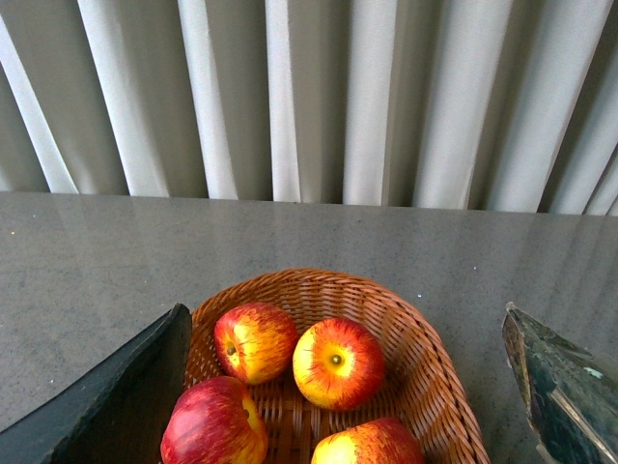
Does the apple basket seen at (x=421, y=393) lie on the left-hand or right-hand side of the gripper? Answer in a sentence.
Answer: The answer is right.
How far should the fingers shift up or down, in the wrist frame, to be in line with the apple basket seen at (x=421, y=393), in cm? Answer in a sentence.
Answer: Move 19.1 cm down.
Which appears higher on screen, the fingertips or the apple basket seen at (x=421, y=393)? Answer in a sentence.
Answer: The fingertips are higher in the camera image.
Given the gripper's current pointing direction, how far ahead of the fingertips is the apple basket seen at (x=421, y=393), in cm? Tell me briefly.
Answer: Roughly 12.5 cm ahead of the tips.
